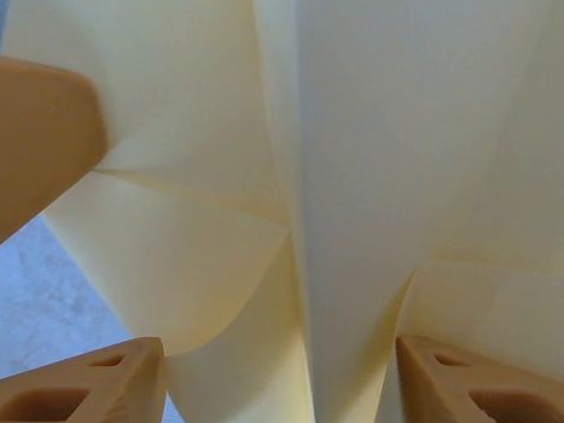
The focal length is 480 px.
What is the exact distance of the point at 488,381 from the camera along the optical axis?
0.074 m

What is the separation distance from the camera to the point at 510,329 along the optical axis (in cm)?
8.6

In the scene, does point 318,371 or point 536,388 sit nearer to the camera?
point 536,388

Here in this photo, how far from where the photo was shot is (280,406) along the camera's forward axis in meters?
0.113

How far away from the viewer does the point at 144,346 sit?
0.282 ft

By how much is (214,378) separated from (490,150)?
7.6 cm

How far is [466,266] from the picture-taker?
9.1 cm

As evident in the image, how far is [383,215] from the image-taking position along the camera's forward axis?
9.3cm

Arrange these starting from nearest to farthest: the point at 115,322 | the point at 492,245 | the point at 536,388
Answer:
the point at 536,388
the point at 492,245
the point at 115,322

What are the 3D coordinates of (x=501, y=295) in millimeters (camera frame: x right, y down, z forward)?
(40, 15, 88)

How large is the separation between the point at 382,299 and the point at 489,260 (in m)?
0.022

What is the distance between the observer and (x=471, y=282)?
91 millimetres

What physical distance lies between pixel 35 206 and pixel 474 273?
0.256 ft

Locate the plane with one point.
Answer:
(376, 81)

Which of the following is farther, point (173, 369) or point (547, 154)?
point (173, 369)

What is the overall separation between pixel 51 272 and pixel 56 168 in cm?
9.1

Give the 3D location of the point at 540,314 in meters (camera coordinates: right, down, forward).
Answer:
(0.045, 0.018, 0.084)

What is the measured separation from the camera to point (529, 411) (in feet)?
0.240
